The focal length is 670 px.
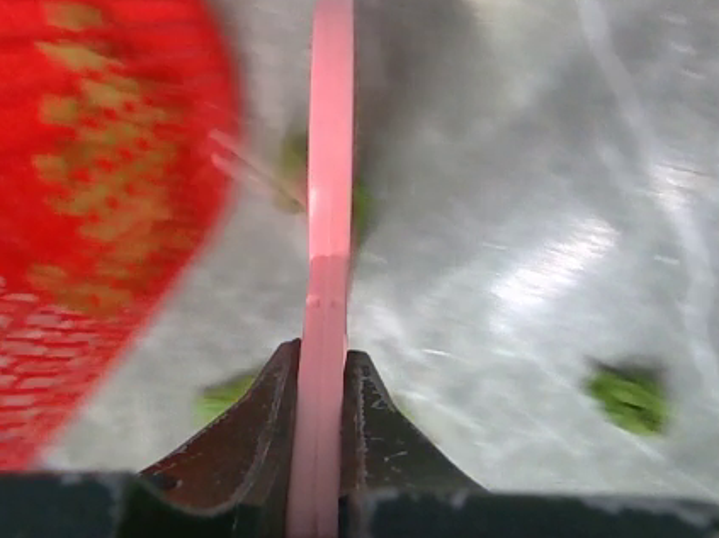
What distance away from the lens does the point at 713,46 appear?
217 millimetres

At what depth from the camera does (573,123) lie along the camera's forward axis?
0.238 meters

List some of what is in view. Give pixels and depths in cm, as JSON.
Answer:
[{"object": "thin pink sweeper", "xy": [327, 212], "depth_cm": 14.4}]

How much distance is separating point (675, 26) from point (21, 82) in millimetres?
262

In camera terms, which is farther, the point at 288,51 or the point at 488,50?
the point at 288,51

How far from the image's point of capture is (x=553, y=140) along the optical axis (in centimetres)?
24.3

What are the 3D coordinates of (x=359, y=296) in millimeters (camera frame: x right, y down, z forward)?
(0, 12, 292)

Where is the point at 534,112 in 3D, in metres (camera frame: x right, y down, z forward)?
(0.063, -0.056, 0.241)

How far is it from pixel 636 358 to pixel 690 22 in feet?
0.419

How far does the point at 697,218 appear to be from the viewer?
24.0cm

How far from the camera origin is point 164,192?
0.291 metres

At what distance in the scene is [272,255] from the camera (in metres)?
0.296

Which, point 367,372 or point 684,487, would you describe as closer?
point 367,372

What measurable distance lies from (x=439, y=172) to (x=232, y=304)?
11.9 cm

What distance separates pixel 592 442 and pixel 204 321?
18.7 cm

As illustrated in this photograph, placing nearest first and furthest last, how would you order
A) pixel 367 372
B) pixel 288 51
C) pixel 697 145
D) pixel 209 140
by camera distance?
pixel 367 372 < pixel 697 145 < pixel 288 51 < pixel 209 140

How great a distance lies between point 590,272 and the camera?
0.259 meters

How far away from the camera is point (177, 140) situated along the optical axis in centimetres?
28.2
